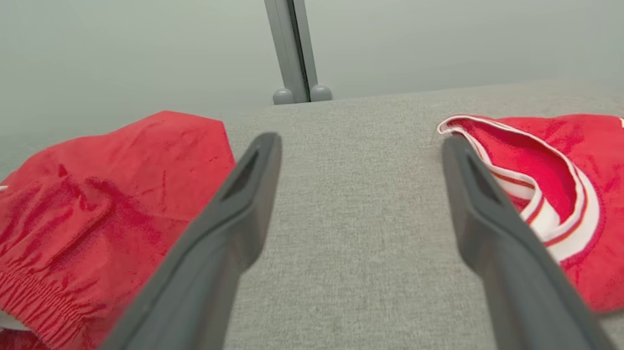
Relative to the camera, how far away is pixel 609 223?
0.730 ft

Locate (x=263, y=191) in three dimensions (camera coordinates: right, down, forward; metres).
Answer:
(-0.010, 0.003, 0.091)

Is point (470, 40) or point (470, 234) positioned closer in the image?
point (470, 234)

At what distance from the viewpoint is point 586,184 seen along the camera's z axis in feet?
0.79

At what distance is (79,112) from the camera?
2.776 ft

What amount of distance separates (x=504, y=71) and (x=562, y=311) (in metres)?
0.71

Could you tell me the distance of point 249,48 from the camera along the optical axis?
717 mm

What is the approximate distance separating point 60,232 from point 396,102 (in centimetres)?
31.8

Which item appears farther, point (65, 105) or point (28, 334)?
point (65, 105)

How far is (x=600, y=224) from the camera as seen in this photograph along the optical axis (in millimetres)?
222

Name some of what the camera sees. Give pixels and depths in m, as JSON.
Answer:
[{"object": "shorts", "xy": [84, 196], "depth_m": 0.255}]

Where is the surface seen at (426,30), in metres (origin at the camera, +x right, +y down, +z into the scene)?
(0.191, -0.243, 0.650)

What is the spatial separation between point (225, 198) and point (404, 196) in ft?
0.76

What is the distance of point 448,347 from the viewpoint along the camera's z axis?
0.21 m

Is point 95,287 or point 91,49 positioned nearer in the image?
point 95,287

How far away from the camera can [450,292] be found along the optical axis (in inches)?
9.34

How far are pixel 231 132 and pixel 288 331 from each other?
0.23 metres

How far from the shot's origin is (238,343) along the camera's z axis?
240mm
